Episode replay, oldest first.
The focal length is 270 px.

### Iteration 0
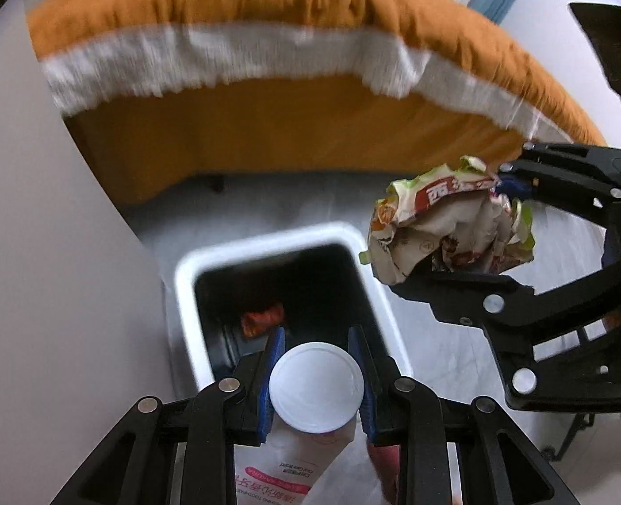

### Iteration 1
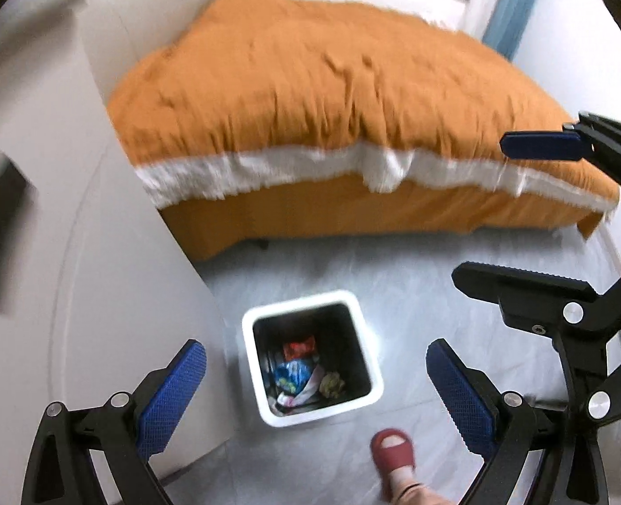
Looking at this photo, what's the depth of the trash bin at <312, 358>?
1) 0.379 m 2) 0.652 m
2
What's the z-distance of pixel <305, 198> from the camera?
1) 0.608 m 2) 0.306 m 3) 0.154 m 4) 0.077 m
1
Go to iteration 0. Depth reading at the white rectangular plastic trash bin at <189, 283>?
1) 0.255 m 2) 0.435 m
1
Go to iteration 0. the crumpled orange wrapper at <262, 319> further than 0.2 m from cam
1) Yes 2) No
1
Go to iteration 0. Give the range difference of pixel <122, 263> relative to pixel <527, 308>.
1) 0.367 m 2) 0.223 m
2
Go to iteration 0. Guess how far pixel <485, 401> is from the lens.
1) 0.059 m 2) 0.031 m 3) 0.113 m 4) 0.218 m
1
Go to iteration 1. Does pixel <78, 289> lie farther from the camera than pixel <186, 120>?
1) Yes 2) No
2
